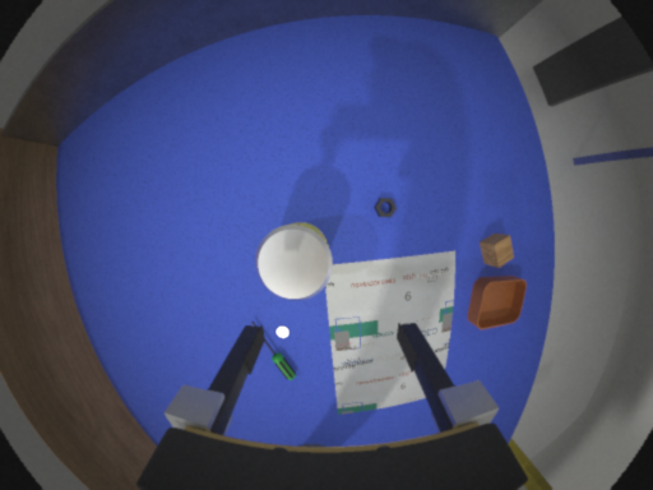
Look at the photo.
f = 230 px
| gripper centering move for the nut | Right by 85 millimeters, up by 73 millimeters |
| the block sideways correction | Right by 259 millimeters |
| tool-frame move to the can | Left by 33 millimeters, up by 28 millimeters, forward by 73 millimeters |
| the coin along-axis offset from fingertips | 167 millimeters |
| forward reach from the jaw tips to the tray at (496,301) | 186 millimeters |
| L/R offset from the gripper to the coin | Left by 71 millimeters |
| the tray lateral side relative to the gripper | Right |
